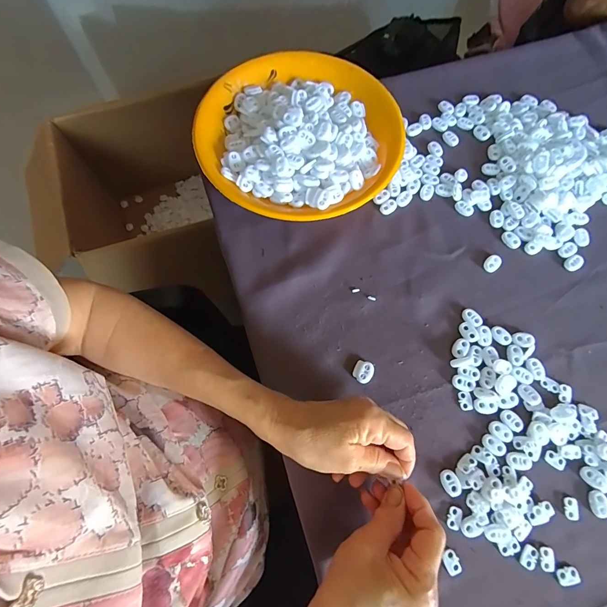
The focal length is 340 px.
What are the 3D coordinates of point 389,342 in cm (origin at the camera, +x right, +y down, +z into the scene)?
(9.2, 4.1, 36.5)

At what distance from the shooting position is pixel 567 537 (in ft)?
1.02

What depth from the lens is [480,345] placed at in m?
0.36

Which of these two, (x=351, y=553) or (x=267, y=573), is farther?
(x=267, y=573)

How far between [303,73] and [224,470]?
0.49m

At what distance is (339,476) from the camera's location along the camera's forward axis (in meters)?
0.30

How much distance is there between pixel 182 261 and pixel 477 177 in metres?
0.57

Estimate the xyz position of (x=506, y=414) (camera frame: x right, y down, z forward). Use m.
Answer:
(0.203, 0.110, 0.340)

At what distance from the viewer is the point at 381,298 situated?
38.1 cm

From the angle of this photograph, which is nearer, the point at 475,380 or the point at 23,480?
the point at 23,480

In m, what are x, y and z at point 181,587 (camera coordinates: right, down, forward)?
(-0.088, 0.204, 0.245)

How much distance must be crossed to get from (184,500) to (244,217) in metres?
0.29

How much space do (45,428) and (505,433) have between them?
1.227ft

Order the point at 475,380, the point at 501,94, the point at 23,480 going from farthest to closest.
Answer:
the point at 501,94 > the point at 475,380 > the point at 23,480

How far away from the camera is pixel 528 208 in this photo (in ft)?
1.35

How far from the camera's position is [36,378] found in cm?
20.0

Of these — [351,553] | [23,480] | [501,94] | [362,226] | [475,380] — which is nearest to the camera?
[23,480]

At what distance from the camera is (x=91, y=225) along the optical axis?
102.3 centimetres

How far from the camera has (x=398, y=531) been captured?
0.856 feet

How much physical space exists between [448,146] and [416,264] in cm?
18.3

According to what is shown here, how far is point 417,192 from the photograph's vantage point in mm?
427

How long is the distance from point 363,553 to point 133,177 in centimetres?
104.3

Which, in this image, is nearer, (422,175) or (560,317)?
(560,317)
